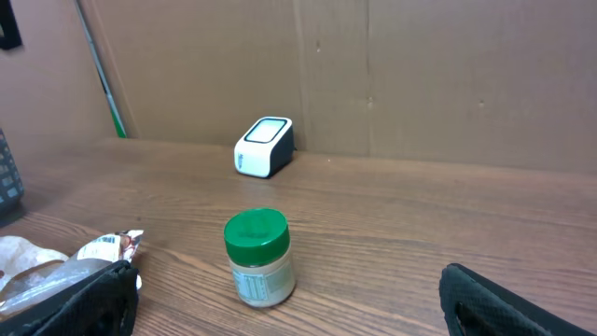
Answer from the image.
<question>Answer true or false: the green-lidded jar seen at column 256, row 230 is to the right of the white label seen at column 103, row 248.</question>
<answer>True.</answer>
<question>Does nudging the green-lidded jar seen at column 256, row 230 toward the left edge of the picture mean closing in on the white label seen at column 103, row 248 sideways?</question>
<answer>Yes.</answer>
